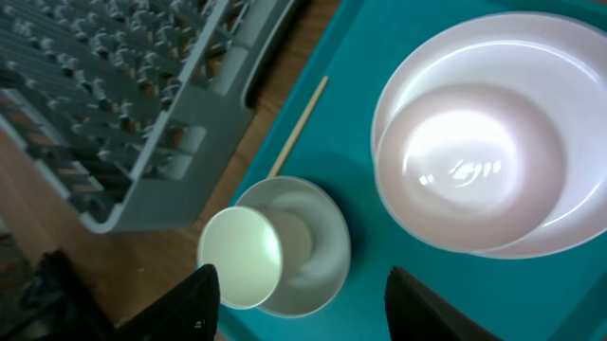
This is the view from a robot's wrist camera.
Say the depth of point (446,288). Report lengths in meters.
0.256 meters

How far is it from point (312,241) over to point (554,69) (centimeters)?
23.7 centimeters

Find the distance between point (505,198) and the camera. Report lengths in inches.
9.4 inches

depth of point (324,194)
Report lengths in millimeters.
264 millimeters

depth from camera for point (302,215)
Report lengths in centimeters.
30.0 centimeters

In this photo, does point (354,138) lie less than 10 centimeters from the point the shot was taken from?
no

